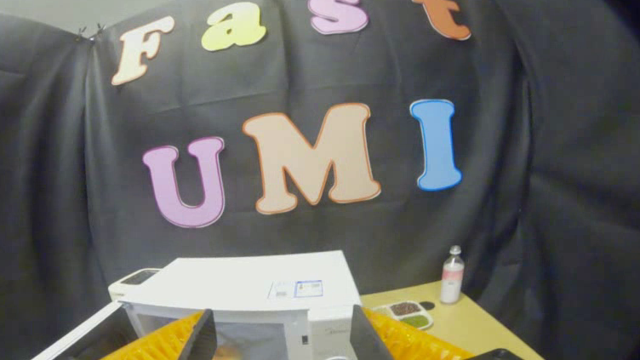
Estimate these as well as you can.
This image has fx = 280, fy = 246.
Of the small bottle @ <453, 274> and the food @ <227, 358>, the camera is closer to the food.
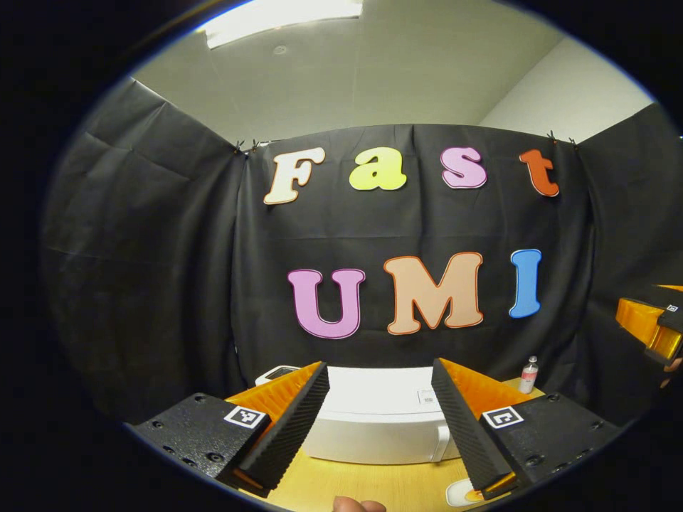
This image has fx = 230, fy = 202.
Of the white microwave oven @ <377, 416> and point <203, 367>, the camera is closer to the white microwave oven @ <377, 416>.
